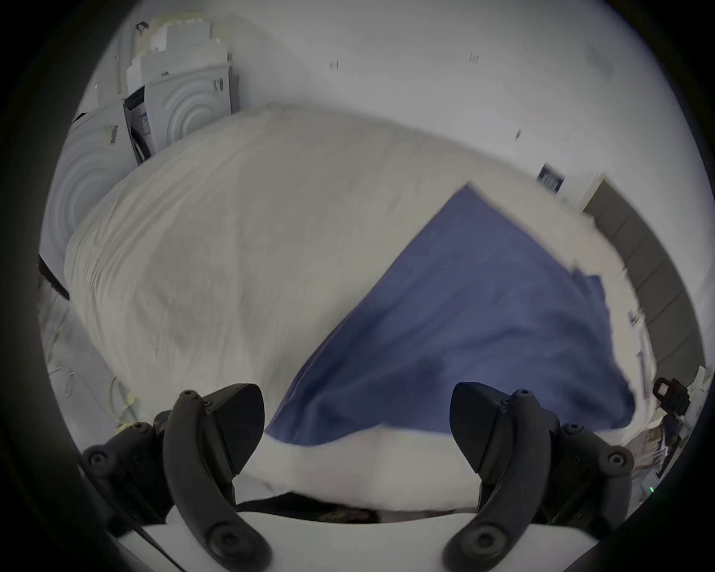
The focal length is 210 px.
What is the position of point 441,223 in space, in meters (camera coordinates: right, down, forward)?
(0.130, -0.098, 0.305)

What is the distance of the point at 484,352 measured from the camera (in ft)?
0.556

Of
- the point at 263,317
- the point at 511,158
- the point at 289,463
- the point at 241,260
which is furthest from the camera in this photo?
the point at 511,158

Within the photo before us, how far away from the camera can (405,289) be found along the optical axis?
22.0 centimetres

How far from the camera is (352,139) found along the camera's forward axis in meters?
0.488

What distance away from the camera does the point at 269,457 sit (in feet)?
0.390

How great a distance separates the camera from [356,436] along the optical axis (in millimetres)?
142

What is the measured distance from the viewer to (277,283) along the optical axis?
208mm

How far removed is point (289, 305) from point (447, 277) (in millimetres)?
177

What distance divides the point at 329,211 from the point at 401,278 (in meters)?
0.140

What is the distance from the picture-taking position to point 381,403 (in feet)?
0.479

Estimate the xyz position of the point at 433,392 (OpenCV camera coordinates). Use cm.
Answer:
(6.1, 8.6, 15.1)

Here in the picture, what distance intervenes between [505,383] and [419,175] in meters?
0.404

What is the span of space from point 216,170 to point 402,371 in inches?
19.05

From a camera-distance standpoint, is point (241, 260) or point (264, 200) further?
point (264, 200)

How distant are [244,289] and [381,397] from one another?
0.548ft

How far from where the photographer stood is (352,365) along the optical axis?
168 mm

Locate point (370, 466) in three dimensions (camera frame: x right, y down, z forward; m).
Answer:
(0.010, 0.144, 0.128)

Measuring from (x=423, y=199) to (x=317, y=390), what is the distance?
0.333 metres

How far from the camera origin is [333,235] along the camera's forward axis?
25.7cm

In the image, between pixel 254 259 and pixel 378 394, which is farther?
pixel 254 259

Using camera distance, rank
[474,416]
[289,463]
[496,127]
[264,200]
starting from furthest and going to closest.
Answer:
[496,127], [264,200], [289,463], [474,416]

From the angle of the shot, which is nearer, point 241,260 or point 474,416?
point 474,416
